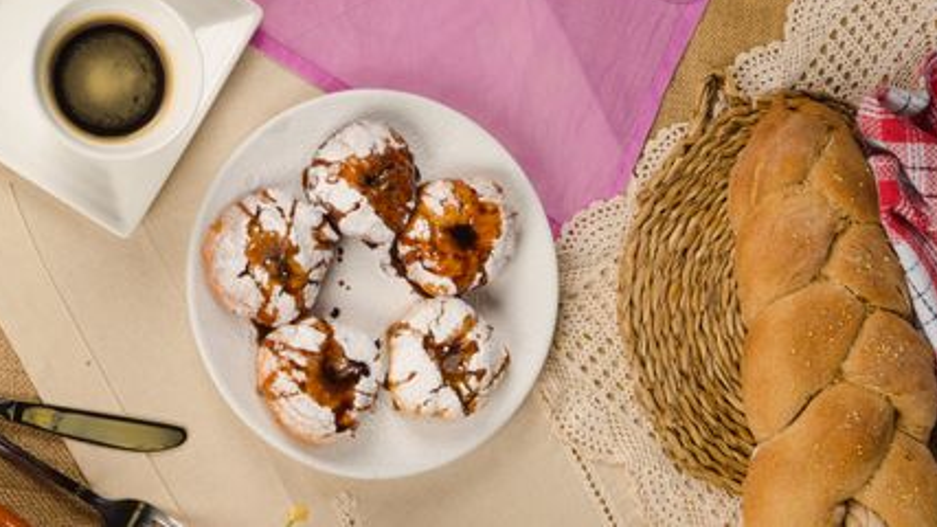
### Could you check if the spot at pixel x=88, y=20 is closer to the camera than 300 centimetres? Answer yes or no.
yes

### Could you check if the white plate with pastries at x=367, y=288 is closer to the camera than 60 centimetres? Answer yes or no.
no

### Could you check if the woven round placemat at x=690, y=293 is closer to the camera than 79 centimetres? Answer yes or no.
no

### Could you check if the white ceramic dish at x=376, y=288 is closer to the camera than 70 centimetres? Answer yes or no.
no

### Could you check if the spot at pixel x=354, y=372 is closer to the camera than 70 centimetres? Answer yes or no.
no

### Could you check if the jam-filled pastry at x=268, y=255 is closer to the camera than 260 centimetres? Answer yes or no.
yes

